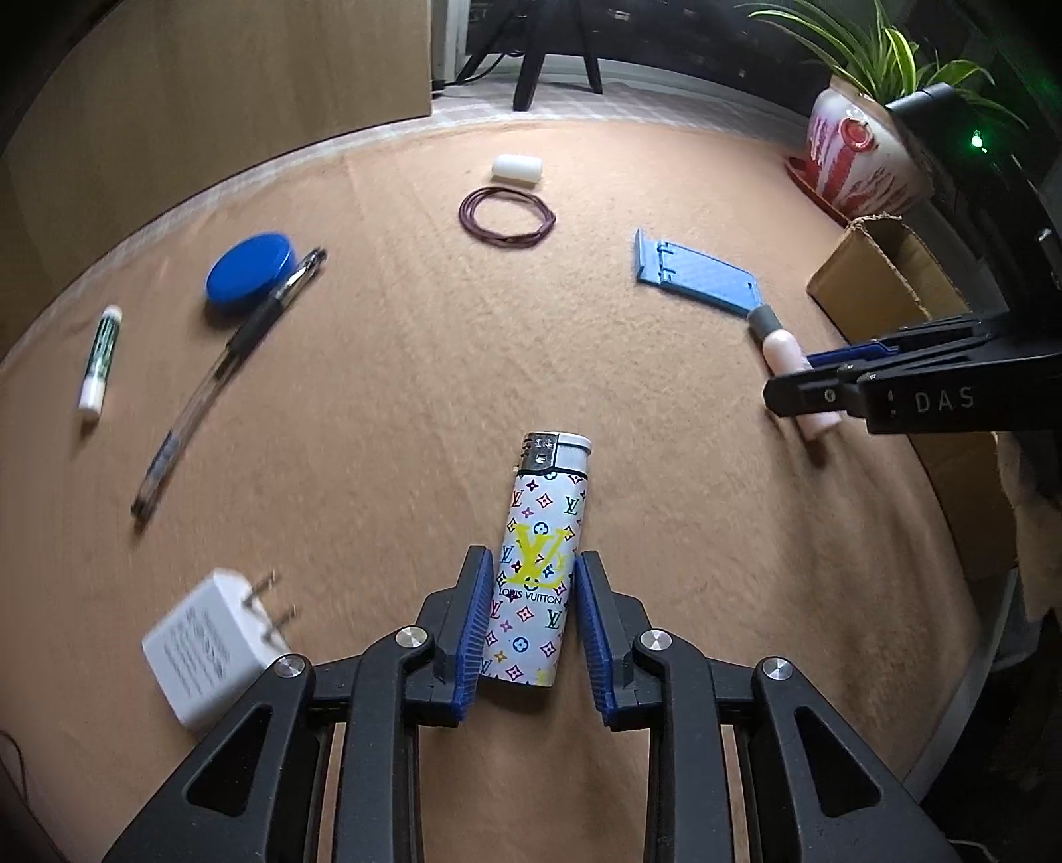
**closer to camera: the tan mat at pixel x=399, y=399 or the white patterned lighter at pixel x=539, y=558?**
white patterned lighter

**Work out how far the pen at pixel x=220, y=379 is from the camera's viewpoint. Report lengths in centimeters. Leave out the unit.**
13.5

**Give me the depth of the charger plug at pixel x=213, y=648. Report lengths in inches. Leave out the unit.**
3.2

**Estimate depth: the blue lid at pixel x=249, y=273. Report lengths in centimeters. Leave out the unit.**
14.5

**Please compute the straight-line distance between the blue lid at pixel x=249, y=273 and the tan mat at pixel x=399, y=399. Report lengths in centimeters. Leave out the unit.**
10.7

